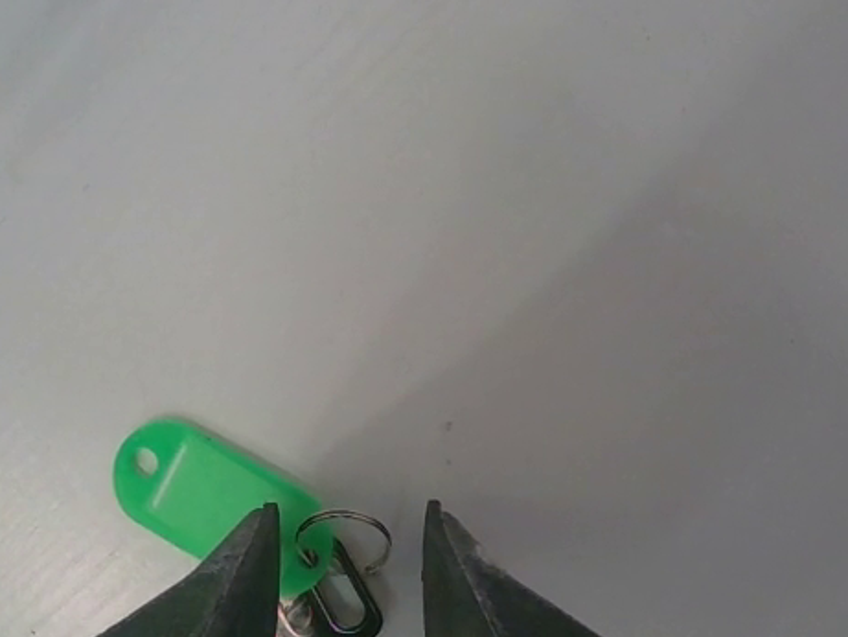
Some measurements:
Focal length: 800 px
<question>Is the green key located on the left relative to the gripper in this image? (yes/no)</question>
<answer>yes</answer>
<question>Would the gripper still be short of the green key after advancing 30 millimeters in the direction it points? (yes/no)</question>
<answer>no</answer>
